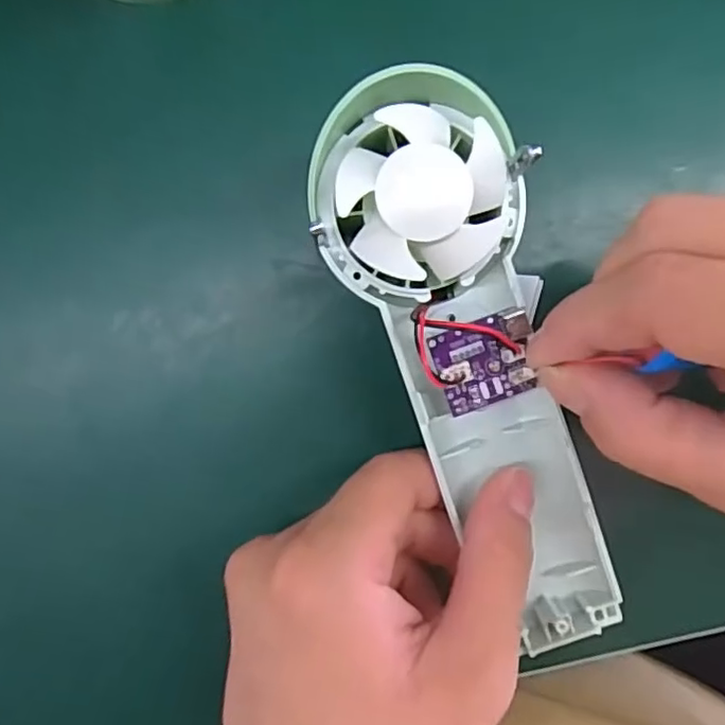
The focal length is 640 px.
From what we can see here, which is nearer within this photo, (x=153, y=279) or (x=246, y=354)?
(x=153, y=279)

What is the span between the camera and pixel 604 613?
7.90 inches

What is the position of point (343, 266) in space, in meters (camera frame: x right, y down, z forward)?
(-0.005, -0.028, 0.188)

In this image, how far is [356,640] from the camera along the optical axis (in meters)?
0.153

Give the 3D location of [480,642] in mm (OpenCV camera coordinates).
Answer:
(31, 74, 169)

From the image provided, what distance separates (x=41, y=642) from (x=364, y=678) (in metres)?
0.212

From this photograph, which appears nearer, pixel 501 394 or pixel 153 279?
pixel 501 394

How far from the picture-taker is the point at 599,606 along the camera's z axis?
20.0cm

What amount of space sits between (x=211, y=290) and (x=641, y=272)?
0.275 meters

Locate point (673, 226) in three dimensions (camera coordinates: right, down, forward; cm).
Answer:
(7.0, -3.1, 14.5)

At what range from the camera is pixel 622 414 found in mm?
164

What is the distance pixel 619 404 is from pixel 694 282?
0.129ft

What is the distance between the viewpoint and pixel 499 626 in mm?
172

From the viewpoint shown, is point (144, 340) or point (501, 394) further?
point (144, 340)

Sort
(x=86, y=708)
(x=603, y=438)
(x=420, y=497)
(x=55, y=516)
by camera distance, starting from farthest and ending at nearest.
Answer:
(x=86, y=708), (x=55, y=516), (x=420, y=497), (x=603, y=438)

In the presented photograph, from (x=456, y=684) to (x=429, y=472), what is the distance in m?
0.058

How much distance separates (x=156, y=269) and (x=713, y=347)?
282 millimetres

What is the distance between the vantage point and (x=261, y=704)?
0.161m

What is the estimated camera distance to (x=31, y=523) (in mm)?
277

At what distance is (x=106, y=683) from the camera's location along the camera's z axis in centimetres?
33.3

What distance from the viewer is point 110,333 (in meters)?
0.320

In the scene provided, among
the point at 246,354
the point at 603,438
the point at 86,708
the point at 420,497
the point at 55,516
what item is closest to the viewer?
the point at 603,438
